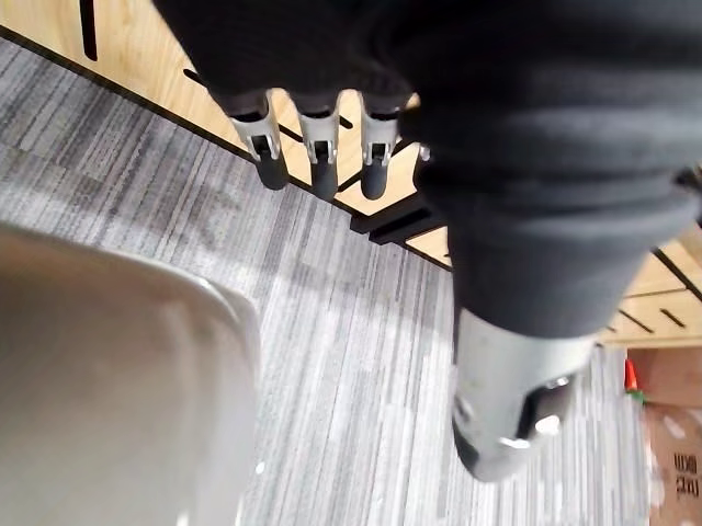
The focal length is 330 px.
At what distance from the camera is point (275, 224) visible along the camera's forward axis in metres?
0.67

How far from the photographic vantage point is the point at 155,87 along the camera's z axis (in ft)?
1.73

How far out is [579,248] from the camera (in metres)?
0.07

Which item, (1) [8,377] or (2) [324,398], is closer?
(1) [8,377]

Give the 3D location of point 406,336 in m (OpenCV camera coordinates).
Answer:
(0.113, 0.159, 0.816)

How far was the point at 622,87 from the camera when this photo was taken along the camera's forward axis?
0.164ft

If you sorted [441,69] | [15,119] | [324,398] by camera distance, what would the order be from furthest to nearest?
[324,398], [15,119], [441,69]

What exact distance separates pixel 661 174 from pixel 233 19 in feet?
0.29

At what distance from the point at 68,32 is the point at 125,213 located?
26.0 centimetres

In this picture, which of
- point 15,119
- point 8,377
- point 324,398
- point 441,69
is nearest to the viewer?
point 441,69

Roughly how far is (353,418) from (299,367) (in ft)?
0.56

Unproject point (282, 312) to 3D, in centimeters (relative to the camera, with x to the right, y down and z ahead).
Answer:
(-15.4, 7.9, 64.6)

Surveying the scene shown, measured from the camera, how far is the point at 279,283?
652mm

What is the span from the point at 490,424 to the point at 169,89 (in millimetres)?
644

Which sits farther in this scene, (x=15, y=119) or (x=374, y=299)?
(x=374, y=299)

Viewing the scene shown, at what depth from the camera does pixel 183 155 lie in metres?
0.59

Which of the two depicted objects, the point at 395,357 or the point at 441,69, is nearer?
the point at 441,69

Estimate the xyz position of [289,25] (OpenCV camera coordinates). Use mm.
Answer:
(-15, -52, 70)

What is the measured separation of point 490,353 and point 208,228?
600mm

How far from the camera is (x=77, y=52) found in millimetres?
496

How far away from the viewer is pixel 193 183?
23.21 inches

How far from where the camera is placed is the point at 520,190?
0.206 feet

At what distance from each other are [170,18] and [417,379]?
825mm
